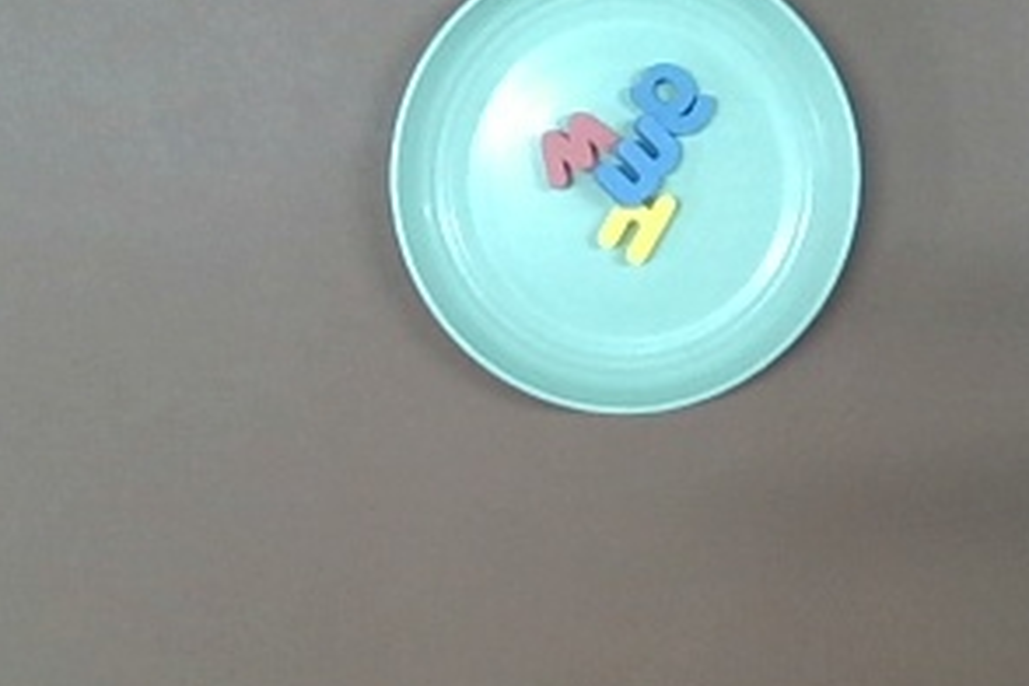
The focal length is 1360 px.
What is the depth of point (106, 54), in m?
0.59
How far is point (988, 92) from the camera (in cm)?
59.4
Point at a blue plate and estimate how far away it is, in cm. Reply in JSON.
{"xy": [593, 29], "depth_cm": 58.4}
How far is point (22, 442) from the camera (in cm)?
62.8
